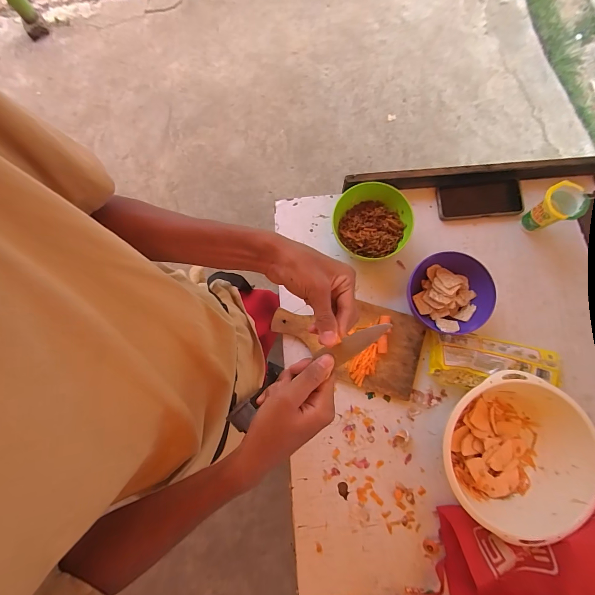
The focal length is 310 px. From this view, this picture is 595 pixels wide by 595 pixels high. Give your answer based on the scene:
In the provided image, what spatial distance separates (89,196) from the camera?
0.283m

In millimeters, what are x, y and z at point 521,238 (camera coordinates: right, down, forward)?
(470, -121, 667)

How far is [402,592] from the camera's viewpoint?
1.750 feet

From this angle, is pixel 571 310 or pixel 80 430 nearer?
pixel 80 430

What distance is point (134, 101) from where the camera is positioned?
1656 millimetres

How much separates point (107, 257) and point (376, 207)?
1.712 ft

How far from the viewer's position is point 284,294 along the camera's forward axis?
646 millimetres

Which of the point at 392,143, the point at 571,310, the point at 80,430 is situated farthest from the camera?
the point at 392,143

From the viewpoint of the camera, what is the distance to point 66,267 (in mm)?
217

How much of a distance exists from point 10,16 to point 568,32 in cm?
322.1

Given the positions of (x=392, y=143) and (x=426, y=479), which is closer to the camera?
(x=426, y=479)

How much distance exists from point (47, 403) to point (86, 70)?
212.1cm

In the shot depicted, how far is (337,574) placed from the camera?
1.762 feet

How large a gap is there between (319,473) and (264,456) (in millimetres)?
368

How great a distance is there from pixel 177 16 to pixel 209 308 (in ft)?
6.982

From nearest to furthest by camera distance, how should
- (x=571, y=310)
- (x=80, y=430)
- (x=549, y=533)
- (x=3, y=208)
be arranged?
(x=3, y=208) → (x=80, y=430) → (x=549, y=533) → (x=571, y=310)

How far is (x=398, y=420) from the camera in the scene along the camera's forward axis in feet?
1.960

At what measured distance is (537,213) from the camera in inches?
24.27

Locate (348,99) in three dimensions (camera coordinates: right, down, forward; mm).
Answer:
(255, -1008, 1634)

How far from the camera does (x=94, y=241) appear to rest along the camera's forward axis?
9.04 inches

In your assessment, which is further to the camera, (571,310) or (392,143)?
(392,143)

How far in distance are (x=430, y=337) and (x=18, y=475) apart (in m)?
0.611

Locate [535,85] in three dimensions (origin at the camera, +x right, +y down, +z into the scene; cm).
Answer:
(120.4, -106.9, 165.4)
